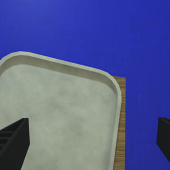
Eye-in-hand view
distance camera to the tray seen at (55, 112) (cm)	39.2
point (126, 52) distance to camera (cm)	46.7
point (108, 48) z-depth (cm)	45.8
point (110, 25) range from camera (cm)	47.3
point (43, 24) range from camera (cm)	43.4
